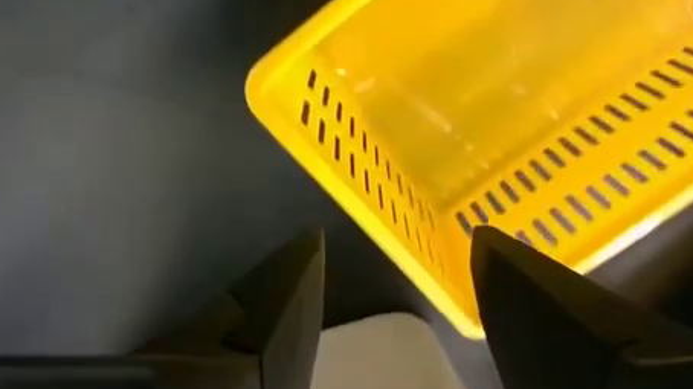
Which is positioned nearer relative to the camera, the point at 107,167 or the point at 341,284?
the point at 107,167

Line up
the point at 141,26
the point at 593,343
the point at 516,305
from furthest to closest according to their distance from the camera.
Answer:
1. the point at 141,26
2. the point at 516,305
3. the point at 593,343

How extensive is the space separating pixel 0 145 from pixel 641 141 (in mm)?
217

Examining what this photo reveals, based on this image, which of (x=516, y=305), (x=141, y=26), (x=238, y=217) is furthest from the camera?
(x=238, y=217)

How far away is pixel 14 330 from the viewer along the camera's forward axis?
0.202m

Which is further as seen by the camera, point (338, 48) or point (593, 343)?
point (338, 48)

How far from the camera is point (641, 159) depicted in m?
0.161

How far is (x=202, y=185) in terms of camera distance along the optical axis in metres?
0.186

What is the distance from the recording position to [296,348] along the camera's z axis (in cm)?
7.9

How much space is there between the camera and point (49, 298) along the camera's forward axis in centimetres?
19.8

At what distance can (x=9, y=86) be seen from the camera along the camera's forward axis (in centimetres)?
16.2

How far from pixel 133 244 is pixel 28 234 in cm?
3.6

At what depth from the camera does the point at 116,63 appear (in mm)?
163

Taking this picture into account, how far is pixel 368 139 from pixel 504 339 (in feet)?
0.318

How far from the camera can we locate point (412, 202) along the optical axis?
0.587 ft

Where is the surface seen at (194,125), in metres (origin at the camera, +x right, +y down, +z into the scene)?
(-0.053, -0.024, 0.176)

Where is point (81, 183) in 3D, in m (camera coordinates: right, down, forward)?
(-0.094, -0.004, 0.179)

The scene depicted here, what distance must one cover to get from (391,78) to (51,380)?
0.156 meters

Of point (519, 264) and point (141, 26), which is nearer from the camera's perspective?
point (519, 264)

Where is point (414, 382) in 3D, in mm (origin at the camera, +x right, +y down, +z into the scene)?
(26, 71, 191)

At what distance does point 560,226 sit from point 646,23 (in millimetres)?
86

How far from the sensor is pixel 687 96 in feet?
0.537

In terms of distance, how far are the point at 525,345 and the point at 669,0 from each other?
163 millimetres
